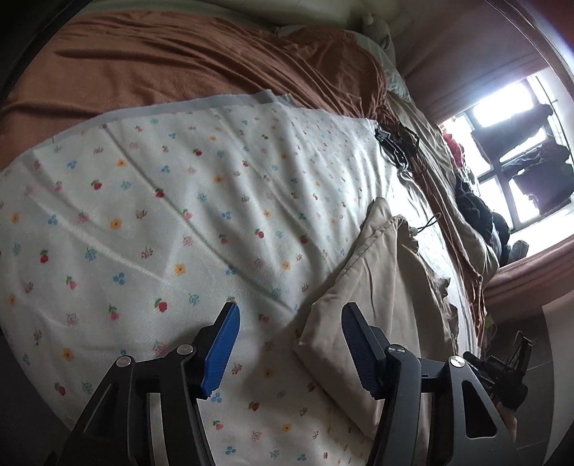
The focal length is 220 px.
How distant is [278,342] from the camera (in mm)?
137

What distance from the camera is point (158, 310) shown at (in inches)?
3.87

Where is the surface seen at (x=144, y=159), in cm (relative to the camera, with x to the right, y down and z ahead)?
(-9.9, -6.2, 11.8)

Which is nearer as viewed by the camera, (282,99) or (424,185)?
(282,99)

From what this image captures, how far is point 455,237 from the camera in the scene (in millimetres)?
740

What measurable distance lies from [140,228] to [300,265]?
0.117m

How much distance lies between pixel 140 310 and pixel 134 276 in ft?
0.061

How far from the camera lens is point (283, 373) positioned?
5.14 inches

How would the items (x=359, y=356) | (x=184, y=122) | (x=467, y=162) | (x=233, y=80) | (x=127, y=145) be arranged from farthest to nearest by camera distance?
(x=467, y=162) > (x=233, y=80) > (x=184, y=122) > (x=127, y=145) > (x=359, y=356)

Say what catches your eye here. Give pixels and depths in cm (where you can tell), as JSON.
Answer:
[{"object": "sheet", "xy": [161, 215], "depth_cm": 11.7}, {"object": "jacket", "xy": [387, 283], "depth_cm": 19.5}, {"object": "rust-brown blanket", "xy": [179, 65]}]

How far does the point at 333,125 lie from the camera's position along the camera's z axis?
344 millimetres

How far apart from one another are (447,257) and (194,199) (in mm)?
796

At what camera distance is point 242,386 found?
0.111 m

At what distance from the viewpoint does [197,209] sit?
13.6 centimetres

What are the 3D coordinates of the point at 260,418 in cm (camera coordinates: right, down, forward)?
(-1.7, 10.7, 10.9)

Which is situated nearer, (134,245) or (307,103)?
(134,245)

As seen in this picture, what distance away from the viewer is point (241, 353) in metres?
0.119

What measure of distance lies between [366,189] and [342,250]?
16.3cm
